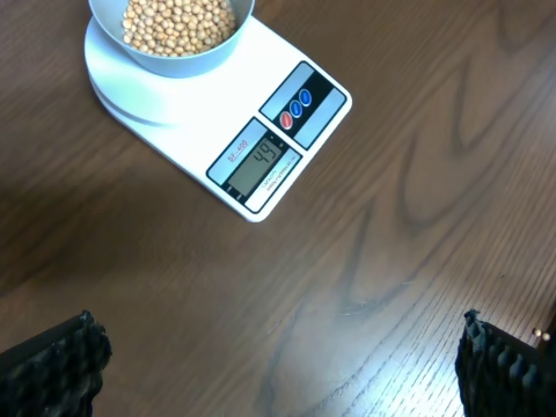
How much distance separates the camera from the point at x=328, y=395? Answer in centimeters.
About 30.7 cm

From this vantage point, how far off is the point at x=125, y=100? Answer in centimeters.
About 30.6 cm

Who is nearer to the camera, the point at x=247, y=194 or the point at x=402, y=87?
The point at x=247, y=194

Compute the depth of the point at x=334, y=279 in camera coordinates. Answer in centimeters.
About 32.7 cm

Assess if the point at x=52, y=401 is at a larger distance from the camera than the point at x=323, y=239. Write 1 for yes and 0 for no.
0

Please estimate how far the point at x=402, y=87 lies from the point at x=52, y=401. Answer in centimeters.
About 38.1 cm

